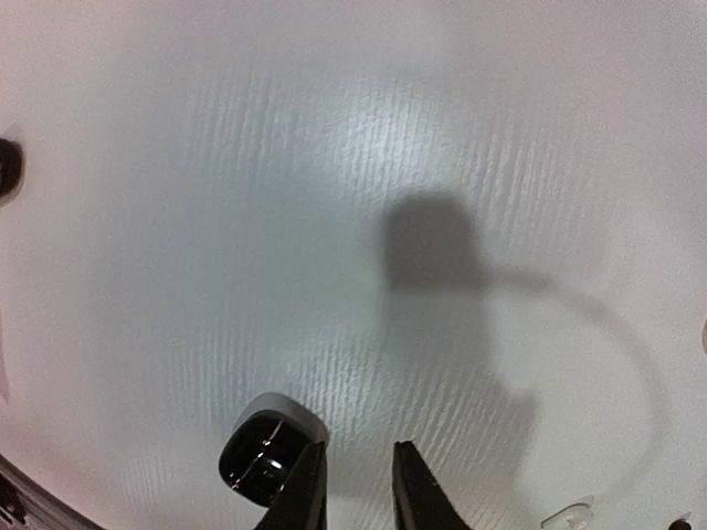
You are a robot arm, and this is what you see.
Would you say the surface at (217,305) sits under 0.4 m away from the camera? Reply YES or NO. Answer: YES
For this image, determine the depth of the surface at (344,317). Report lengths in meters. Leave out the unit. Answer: 0.161
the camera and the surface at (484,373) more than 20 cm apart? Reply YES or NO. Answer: NO
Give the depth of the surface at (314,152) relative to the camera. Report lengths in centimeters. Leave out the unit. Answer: 15.0
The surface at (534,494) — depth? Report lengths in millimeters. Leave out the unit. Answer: 166
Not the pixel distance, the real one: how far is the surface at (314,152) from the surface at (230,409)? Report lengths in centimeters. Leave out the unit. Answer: 13.3
